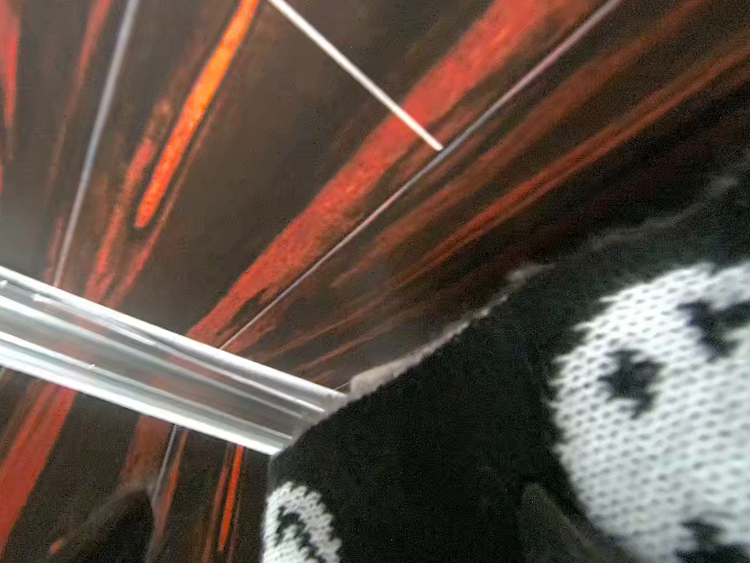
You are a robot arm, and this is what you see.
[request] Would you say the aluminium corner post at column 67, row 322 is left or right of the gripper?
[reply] left
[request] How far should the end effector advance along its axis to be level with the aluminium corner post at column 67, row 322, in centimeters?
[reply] 14.1 centimeters
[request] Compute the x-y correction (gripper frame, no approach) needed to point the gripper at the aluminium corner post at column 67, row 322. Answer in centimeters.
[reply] left by 16.1 centimeters and down by 3.9 centimeters
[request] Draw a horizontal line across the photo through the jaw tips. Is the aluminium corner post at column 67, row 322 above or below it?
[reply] above
